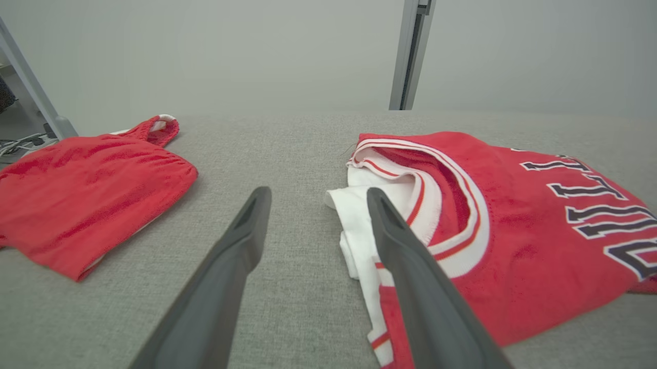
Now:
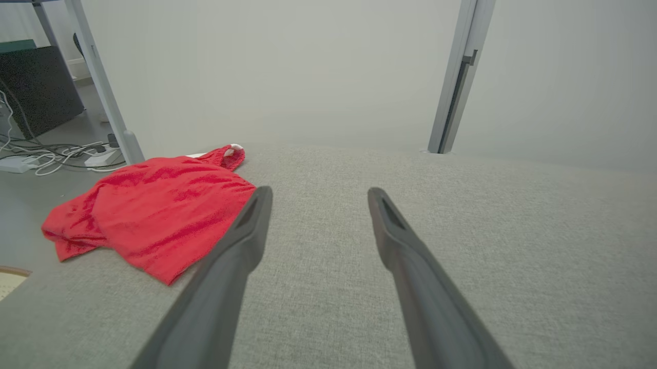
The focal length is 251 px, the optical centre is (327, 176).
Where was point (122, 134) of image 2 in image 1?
[55, 120]
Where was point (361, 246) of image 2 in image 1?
[305, 212]
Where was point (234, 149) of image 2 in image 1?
[165, 121]
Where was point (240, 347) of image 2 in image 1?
hidden
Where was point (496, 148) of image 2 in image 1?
[456, 103]
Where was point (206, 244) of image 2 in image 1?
[119, 230]
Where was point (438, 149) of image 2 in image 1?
[400, 105]
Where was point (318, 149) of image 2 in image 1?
[266, 114]
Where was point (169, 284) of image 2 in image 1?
[78, 279]
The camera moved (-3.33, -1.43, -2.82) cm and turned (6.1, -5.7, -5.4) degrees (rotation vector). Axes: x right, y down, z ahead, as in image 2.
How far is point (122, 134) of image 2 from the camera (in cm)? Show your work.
Same point in image 1: (55, 120)
Lens distortion: too large to triangulate
Estimated depth ≈ 87.5 cm
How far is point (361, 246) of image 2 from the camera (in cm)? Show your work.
Same point in image 1: (305, 212)
Lens distortion: small
With the camera's turn undone = (305, 212) rotated by (-6.1, 5.7, 5.4) degrees = (325, 238)
Parallax in x = 325 − 361 = -36 px
Pixels from centre = 325 − 327 = -2 px
Depth = (focal length × move right − pixels from centre × move ahead) ÷ parallax = (251 × (-3.33) − (-2) × (-2.82)) ÷ (-36) = (-835.83 − 5.64) ÷ (-36) = -841.47 ÷ (-36) = 23.4 cm
